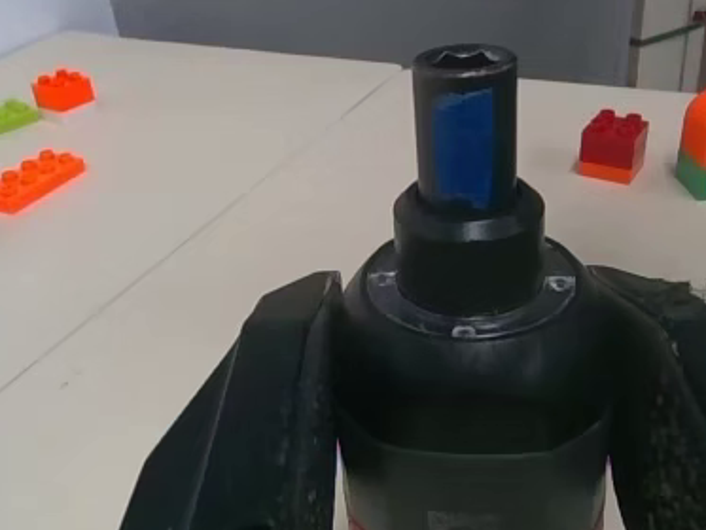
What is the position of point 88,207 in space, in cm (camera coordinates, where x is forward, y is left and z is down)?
(44.9, 15.4, -3.4)

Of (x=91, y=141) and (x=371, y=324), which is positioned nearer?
(x=371, y=324)

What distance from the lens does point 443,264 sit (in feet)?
0.253

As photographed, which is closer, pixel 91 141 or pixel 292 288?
pixel 292 288

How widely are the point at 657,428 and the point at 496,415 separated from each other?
0.051 feet

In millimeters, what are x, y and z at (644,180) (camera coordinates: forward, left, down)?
(423, -169, -48)

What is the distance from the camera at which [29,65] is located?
28.16 inches

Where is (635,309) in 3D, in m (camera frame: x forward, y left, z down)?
(0.079, -0.030, 0.005)

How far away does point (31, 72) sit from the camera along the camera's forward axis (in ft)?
2.267

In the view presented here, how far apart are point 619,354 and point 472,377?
0.059 feet

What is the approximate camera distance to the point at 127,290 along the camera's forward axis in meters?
0.373

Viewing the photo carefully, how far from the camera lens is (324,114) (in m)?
0.542

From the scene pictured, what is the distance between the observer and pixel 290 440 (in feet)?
0.216

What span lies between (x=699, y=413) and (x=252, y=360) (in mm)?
41

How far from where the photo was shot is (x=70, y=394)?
314mm

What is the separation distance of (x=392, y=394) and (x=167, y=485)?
2.5cm

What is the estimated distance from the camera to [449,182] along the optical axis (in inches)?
3.00

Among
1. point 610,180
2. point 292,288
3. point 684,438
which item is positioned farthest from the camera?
point 610,180

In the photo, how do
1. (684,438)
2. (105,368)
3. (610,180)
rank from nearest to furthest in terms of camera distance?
(684,438) → (105,368) → (610,180)

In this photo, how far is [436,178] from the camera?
0.252 ft

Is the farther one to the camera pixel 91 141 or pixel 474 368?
pixel 91 141

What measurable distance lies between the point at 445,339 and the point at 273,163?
1.361ft
